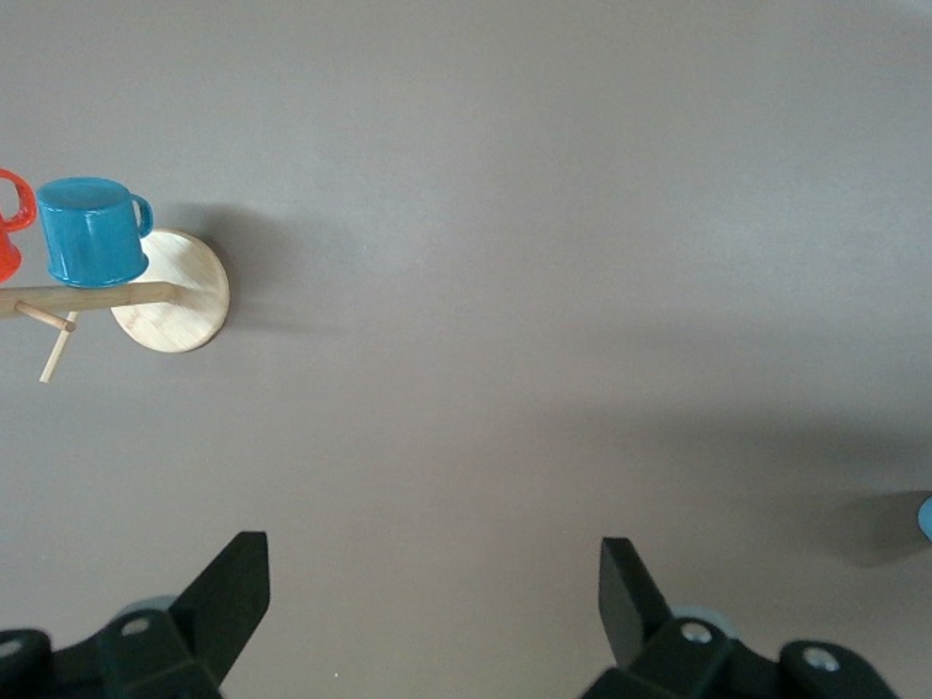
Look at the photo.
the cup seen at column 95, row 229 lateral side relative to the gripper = left
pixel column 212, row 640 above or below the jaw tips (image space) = below
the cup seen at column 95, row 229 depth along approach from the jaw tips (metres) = 0.29
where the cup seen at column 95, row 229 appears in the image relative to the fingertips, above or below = above
